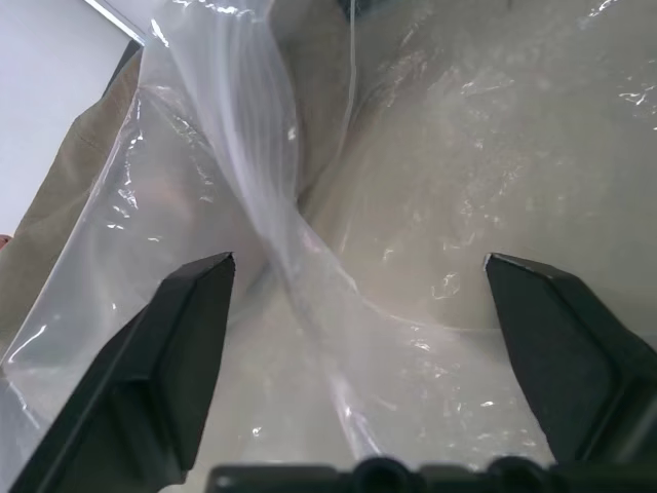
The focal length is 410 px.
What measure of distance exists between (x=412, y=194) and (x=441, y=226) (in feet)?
0.065

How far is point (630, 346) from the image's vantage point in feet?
0.216

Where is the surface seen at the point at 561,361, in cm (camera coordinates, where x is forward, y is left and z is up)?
(7.4, -4.3, -2.1)

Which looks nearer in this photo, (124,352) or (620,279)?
(124,352)

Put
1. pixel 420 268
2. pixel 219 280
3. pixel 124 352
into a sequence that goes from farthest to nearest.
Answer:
1. pixel 420 268
2. pixel 219 280
3. pixel 124 352

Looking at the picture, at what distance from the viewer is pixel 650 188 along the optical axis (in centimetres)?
9.5

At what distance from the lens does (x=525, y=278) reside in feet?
0.285

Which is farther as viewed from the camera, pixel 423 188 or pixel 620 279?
pixel 423 188

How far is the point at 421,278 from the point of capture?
126mm

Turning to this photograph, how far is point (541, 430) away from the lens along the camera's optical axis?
84 mm

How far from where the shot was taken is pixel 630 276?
3.59 inches

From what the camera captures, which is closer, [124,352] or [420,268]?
[124,352]

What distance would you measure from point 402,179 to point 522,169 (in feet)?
0.141

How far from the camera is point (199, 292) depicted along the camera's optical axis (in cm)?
7.8

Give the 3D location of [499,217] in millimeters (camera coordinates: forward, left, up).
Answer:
(117, -50, 9)

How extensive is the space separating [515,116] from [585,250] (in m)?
0.051

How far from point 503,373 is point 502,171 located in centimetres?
6.0

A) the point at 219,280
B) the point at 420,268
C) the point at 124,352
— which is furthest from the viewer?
the point at 420,268

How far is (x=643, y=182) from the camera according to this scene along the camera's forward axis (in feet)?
0.318

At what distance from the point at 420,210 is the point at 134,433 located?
106mm

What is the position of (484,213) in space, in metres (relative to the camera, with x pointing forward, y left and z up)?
(0.121, -0.047, 0.010)

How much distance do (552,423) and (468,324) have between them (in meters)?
0.037

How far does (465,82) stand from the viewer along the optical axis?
14.7 cm
